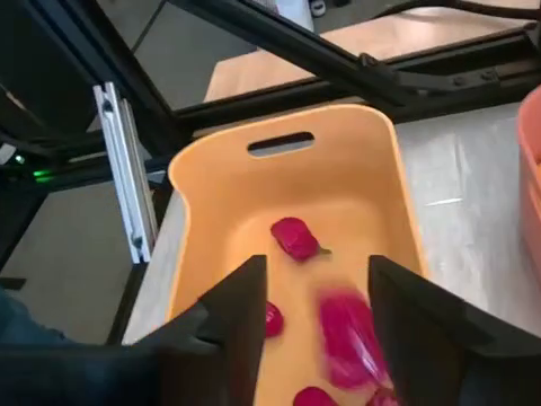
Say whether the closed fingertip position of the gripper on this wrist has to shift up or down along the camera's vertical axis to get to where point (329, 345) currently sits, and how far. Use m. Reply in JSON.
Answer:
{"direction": "down", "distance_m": 0.065}

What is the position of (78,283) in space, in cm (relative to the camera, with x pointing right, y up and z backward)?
(-76.6, -32.2, -147.7)

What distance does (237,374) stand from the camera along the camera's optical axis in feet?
0.225

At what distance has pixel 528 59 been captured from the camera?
282 mm

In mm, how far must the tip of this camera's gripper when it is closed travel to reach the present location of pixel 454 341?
51

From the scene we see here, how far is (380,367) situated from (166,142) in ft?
0.875

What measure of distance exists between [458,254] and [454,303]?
169 millimetres

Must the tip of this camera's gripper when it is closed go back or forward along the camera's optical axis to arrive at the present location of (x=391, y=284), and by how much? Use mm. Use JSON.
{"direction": "back", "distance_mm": 24}

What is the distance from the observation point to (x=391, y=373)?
3.41 inches

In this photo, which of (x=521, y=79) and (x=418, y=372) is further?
(x=521, y=79)

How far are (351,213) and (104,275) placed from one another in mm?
1422

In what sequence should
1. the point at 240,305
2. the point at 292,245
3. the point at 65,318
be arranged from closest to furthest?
the point at 240,305 → the point at 292,245 → the point at 65,318

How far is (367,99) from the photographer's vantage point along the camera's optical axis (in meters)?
0.291

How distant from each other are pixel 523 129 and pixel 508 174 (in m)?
0.087

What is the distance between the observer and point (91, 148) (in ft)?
1.421

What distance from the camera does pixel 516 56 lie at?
29.6 cm

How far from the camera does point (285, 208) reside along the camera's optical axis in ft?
0.909

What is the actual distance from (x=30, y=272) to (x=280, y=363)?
5.806 feet

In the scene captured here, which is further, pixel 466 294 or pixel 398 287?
pixel 466 294

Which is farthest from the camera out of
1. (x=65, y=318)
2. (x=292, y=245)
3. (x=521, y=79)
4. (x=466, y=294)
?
(x=65, y=318)

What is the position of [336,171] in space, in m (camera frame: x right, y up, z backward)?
(0.046, 0.021, -0.249)

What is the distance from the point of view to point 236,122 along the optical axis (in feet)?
1.251

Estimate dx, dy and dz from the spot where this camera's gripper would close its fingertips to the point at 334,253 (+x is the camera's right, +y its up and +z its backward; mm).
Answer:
(29, -15, -139)

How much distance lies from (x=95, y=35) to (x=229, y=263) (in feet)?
0.641

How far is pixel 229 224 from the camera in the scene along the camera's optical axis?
27.4 centimetres

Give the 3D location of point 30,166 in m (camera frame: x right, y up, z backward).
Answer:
(-0.287, 0.044, -0.445)

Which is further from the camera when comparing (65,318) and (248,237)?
(65,318)
